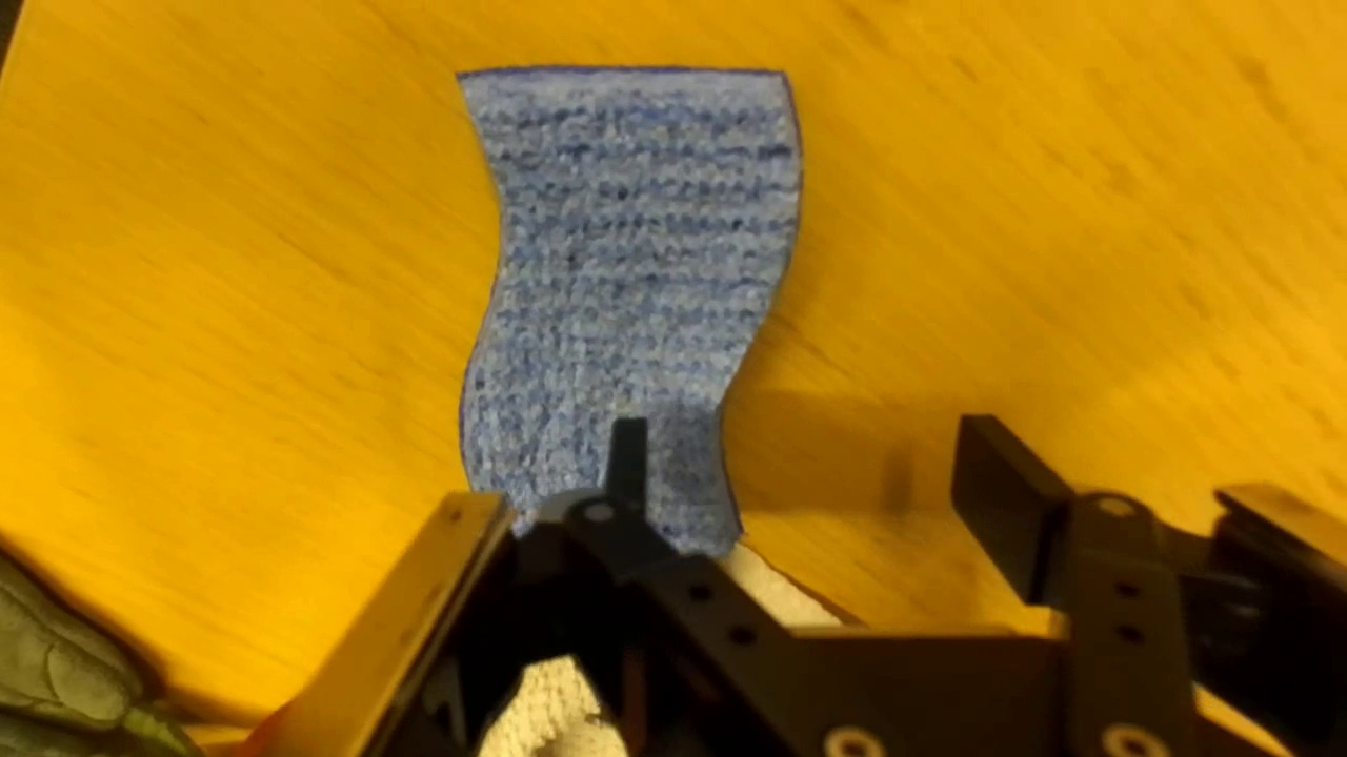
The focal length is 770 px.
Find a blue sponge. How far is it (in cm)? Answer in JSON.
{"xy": [643, 156], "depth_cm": 15.2}
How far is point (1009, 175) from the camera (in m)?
0.175
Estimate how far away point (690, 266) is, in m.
0.162
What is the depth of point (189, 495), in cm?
21.3
